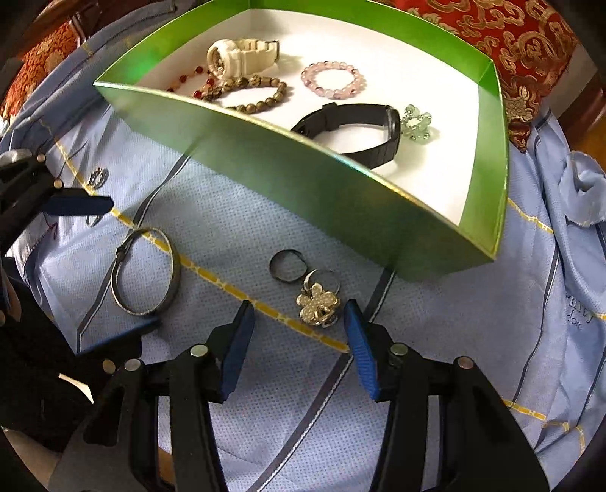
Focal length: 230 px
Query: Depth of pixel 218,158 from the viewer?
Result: 12.1 centimeters.
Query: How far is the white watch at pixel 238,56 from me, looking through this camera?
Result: 14.1 centimeters.
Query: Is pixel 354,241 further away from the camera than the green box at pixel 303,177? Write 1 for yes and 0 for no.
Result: 1
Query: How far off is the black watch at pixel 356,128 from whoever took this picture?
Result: 15.4 centimeters.
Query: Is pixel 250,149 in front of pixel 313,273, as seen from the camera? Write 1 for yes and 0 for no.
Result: 1
